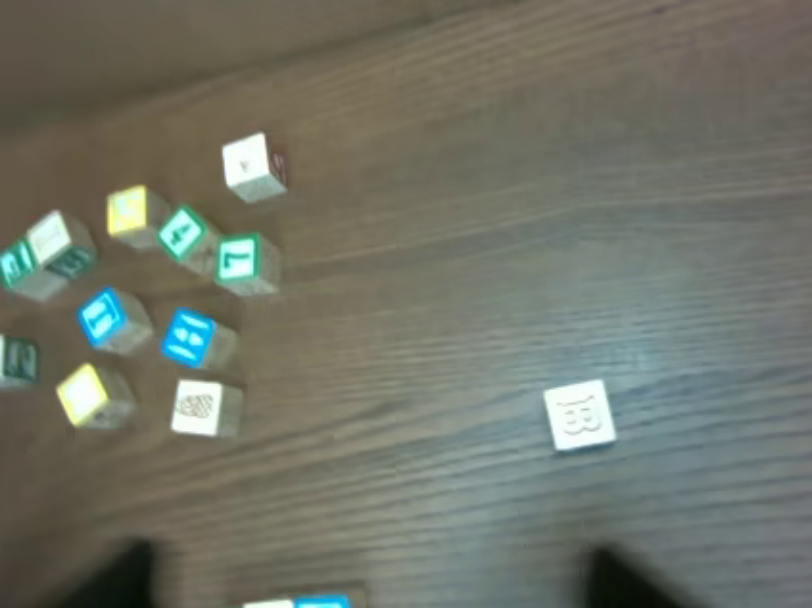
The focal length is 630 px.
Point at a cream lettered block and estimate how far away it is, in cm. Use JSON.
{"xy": [256, 179], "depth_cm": 39.8}
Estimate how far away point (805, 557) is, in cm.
29.3
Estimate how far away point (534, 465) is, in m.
0.338
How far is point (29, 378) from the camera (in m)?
0.444
